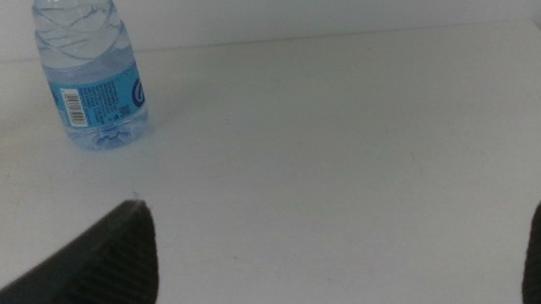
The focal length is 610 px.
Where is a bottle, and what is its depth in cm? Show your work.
Pixel: (82, 37)
Edge pixels: (39, 50), (124, 28)
Apparent span = sqrt((124 - 39)**2 + (50 - 28)**2) = 88 px
Physical span ~ 6.2 cm
Distance = focal length * physical span / apparent span = 610 * 6.2 / 88 = 43.0 cm
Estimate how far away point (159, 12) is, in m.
0.63
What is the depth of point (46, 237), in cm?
39.2
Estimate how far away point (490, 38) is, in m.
0.60
